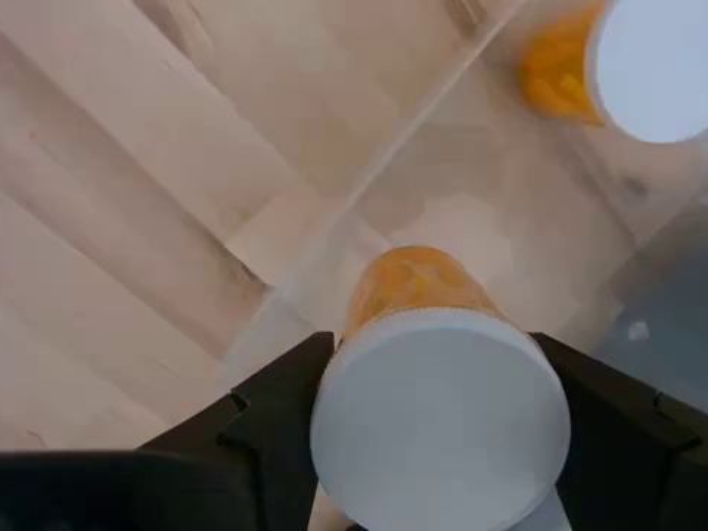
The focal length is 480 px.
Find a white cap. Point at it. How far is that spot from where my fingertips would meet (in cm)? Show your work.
Where the fingertips would meet: pixel (438, 351), depth ≈ 10.9 cm
White cap: pixel (440, 425), depth ≈ 7.6 cm
Forward = object depth − fingertip depth = 7.6 − 10.9 = -3.3 cm
Right of the fingertips ≈ -0.3 cm
Down from the fingertips ≈ 0.6 cm
Total distance = √(forward² + right² + down²) = √((-3.3)² + (-0.3)² + 0.6²) = 3.4 cm
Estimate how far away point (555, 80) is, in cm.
15.8
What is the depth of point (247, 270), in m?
0.210
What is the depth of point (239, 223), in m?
0.202
